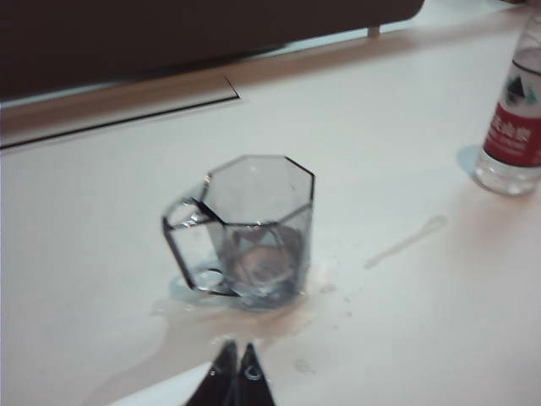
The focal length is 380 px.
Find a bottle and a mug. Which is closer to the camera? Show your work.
Bottle: at (508, 169), depth ≈ 37.4 cm
Mug: at (252, 205), depth ≈ 31.3 cm
Depths: 31.3 < 37.4
Closer: mug
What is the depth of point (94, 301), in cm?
32.2
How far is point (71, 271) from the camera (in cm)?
34.9
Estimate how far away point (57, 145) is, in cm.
52.0
